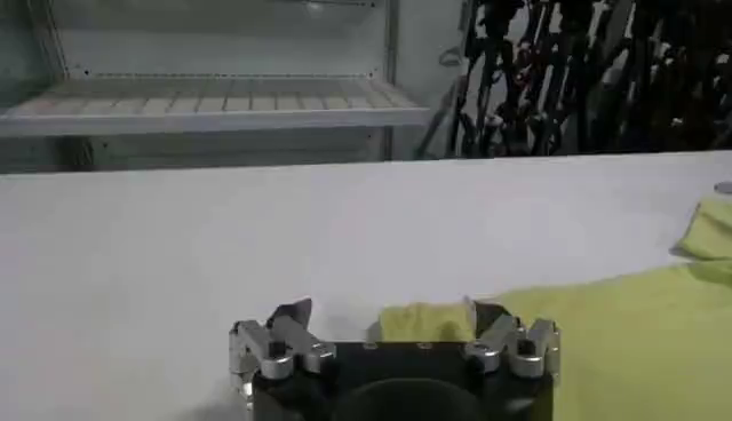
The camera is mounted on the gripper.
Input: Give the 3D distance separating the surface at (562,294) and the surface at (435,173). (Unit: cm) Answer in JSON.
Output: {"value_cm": 20.5}
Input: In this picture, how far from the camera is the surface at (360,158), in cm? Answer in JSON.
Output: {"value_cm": 130.7}
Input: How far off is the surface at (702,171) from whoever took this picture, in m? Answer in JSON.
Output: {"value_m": 0.488}
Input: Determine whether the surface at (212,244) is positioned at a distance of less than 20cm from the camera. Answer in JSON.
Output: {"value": false}
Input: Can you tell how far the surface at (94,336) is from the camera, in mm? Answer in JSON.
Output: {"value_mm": 210}
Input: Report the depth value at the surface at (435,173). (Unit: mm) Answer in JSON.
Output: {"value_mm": 430}
